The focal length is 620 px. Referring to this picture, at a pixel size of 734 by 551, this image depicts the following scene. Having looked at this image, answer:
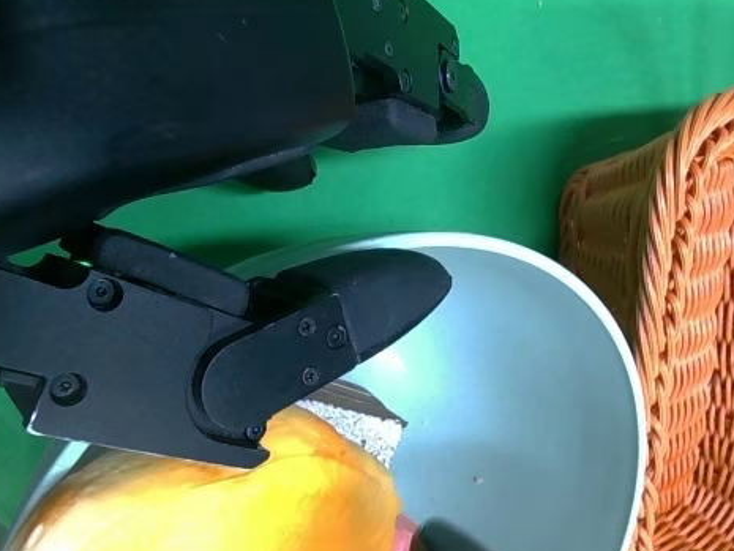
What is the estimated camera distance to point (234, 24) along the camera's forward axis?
0.082m

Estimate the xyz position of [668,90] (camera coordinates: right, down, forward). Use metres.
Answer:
(0.133, -0.082, 0.275)

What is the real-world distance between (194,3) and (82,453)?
93 millimetres

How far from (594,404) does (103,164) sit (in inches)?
7.52

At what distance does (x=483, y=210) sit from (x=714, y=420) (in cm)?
19.9

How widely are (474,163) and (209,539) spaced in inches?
6.53

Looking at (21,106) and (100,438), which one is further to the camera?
(100,438)

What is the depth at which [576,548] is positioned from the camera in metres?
0.234

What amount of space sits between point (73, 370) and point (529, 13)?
8.15 inches

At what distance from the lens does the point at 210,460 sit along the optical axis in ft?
0.368

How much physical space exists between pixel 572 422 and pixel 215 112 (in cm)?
19.2

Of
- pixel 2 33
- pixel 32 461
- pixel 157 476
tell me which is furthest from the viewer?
pixel 32 461

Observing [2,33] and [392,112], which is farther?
[392,112]

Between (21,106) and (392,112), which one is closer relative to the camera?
(21,106)

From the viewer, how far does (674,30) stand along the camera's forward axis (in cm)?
26.8

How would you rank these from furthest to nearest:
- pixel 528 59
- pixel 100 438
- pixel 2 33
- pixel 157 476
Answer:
1. pixel 528 59
2. pixel 157 476
3. pixel 100 438
4. pixel 2 33

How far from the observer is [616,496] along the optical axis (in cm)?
22.3

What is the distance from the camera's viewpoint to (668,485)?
332mm

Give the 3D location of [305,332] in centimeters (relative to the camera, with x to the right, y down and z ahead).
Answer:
(-1.2, 1.1, 11.7)

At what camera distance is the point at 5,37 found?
64mm

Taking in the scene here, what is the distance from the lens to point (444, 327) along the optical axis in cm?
23.7

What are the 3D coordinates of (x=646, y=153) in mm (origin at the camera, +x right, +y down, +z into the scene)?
(92, -40, 205)

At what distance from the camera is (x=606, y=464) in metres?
0.223
